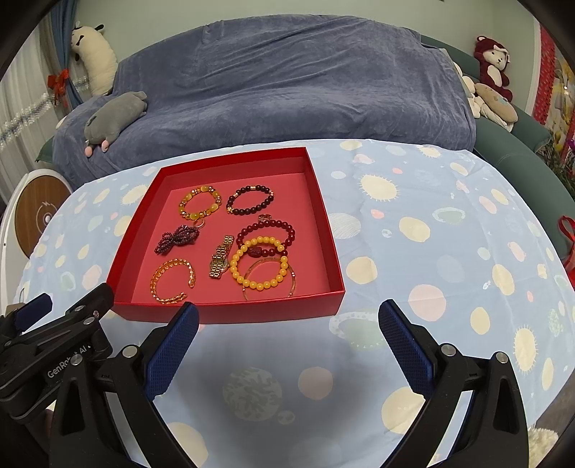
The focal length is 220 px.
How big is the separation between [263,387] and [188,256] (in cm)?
17.5

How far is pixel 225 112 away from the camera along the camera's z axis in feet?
2.491

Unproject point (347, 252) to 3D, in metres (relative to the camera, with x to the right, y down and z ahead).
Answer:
(0.067, 0.011, 0.249)

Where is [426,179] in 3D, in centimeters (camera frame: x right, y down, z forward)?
(25.1, -11.6, 34.0)

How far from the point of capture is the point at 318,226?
264mm

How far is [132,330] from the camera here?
193mm

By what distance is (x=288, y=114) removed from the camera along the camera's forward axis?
0.749 m

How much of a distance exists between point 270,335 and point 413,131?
0.978 meters

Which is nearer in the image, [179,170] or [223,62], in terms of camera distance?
[179,170]

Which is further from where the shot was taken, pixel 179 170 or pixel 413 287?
pixel 179 170

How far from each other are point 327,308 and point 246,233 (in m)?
0.140

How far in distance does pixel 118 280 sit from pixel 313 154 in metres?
0.375

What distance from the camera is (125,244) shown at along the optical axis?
0.725 feet

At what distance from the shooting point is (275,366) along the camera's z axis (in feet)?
0.573

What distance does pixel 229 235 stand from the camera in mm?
270

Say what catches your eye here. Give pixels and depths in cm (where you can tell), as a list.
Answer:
- spotted blue sheet (449,252): 23.8 cm
- red ribbon (571,253)

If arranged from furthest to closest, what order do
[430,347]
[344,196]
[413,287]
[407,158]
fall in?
[407,158] > [344,196] > [413,287] > [430,347]

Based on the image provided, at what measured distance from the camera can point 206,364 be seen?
176 mm
